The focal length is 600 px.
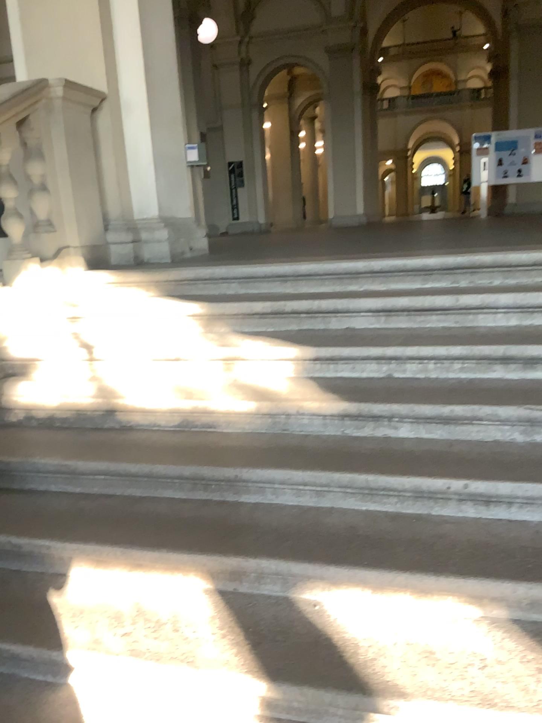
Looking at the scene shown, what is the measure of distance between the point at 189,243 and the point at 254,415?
81.1 inches

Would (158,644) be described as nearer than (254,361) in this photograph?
Yes

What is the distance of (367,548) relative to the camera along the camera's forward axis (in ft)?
5.75

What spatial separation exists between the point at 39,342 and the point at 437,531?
81.7 inches

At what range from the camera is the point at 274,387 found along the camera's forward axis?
7.99 feet

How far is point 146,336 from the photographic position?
2.84 metres

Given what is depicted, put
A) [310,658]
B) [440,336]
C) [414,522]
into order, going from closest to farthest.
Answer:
[310,658] → [414,522] → [440,336]

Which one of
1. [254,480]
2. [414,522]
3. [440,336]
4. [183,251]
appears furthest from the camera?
[183,251]

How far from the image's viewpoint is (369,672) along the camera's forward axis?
1479 mm

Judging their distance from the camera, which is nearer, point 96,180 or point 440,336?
point 440,336

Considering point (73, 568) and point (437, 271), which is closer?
point (73, 568)

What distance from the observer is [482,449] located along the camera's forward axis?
2031 mm

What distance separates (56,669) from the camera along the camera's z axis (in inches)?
66.5

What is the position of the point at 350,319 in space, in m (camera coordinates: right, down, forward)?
(0.36, -0.15, 2.71)

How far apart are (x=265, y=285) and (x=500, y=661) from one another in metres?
1.91

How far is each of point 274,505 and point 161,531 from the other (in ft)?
1.24

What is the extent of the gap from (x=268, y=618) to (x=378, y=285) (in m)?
1.62

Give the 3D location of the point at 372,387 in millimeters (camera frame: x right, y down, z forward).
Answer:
(396, 128, 2320)

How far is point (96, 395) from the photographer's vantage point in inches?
101

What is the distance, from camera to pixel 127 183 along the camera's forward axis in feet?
12.5

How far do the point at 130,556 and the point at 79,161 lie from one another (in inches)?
94.8

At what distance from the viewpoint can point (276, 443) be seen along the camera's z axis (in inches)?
86.6

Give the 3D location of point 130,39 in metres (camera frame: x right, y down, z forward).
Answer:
(-0.87, -1.95, 3.75)
